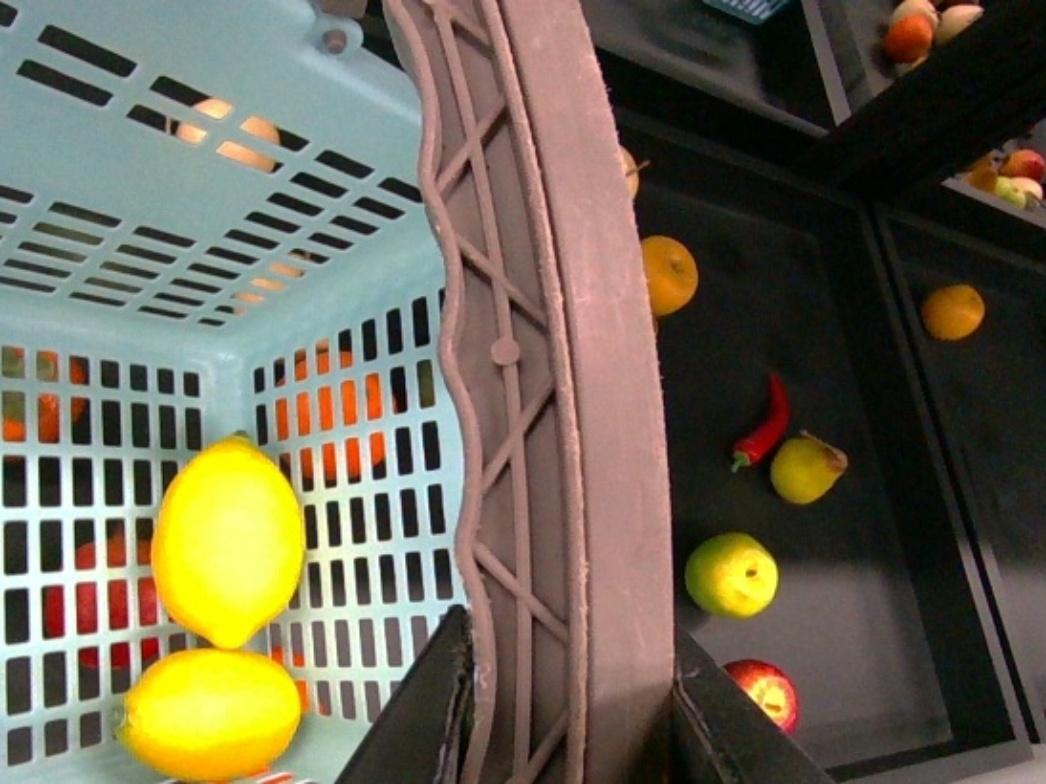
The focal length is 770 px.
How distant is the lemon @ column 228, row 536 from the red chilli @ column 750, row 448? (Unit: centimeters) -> Approximately 64.4 cm.
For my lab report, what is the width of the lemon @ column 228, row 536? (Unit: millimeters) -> Approximately 70 mm.
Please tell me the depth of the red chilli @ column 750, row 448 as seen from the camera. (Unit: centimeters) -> Approximately 81.9 cm.
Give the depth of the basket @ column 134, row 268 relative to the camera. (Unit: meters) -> Approximately 0.302 m.
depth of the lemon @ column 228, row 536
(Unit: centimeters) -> Approximately 30.7 cm.
